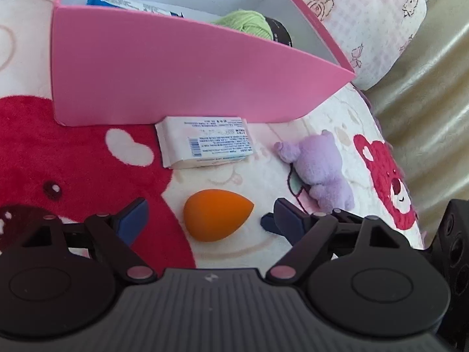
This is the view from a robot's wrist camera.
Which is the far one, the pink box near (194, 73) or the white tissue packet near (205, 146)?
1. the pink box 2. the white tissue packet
2.
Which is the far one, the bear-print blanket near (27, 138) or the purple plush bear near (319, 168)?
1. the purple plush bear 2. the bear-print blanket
1.
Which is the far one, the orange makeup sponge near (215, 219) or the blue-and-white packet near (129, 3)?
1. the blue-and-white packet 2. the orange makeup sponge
1.
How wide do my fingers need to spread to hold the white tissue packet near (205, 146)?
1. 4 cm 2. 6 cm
1.
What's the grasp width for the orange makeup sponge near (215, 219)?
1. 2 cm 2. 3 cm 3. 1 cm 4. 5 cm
4.
